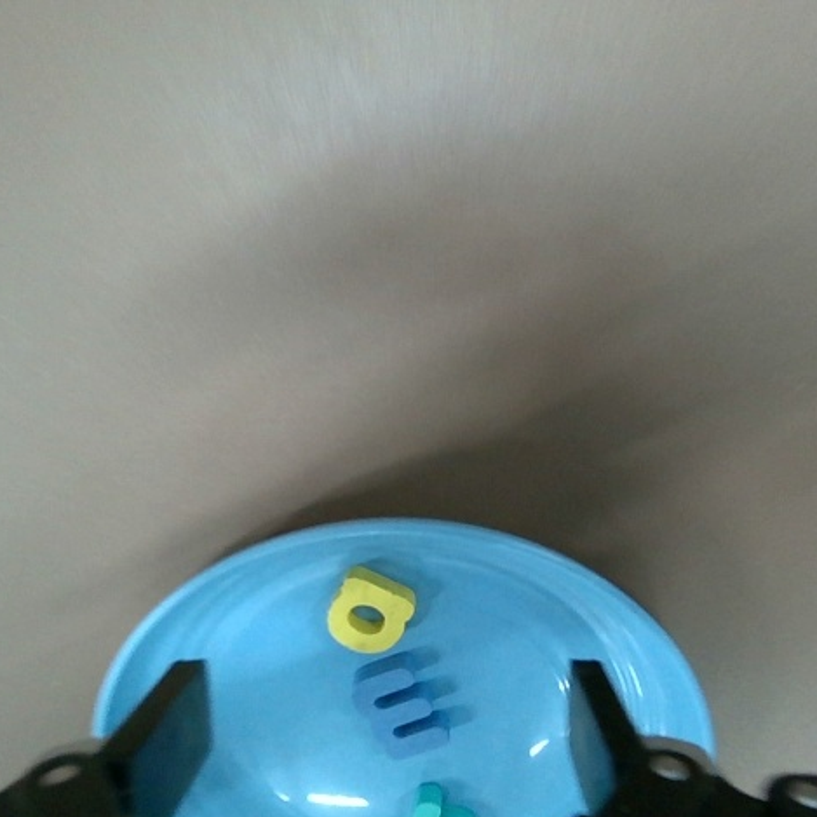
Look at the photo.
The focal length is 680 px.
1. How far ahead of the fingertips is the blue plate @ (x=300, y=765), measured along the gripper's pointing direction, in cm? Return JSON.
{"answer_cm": 6.9}
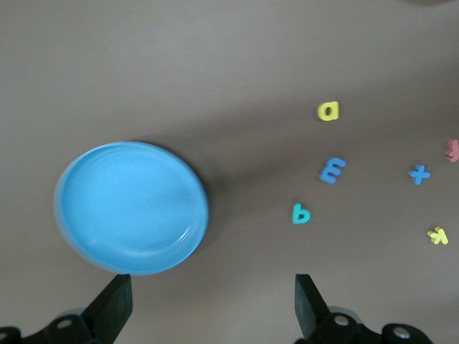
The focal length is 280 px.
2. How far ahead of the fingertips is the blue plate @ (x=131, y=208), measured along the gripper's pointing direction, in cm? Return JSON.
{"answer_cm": 22.7}
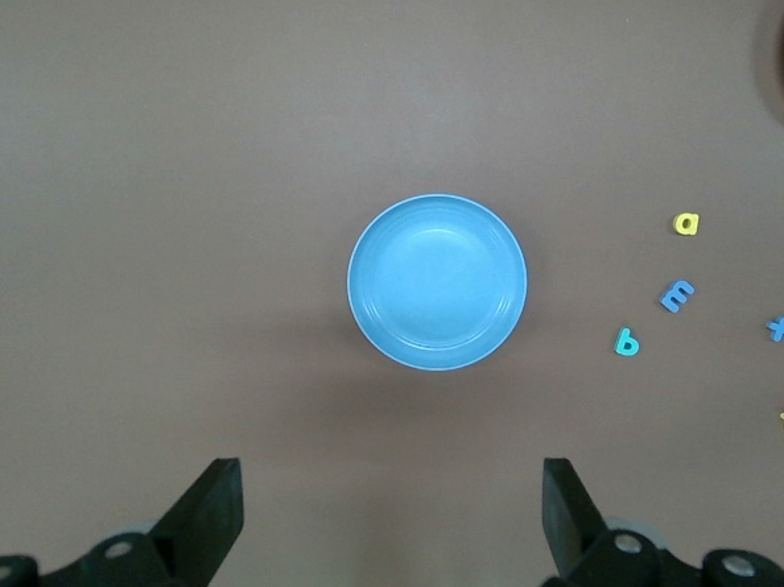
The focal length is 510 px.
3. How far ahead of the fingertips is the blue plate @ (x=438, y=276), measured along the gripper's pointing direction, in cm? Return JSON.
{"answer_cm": 42.1}
